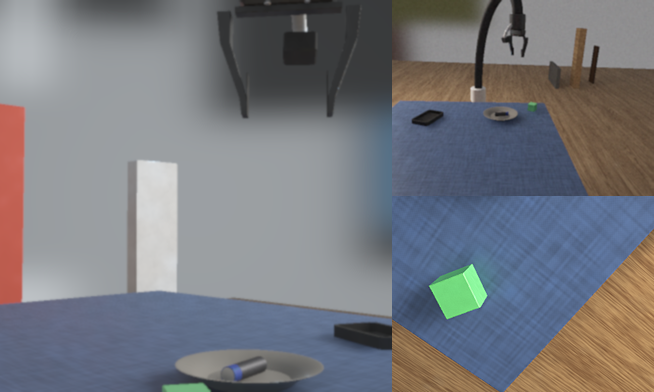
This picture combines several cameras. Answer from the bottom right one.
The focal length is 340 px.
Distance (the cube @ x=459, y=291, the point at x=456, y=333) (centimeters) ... 7.2
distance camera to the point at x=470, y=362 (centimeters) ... 38.1
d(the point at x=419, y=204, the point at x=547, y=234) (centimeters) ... 12.3
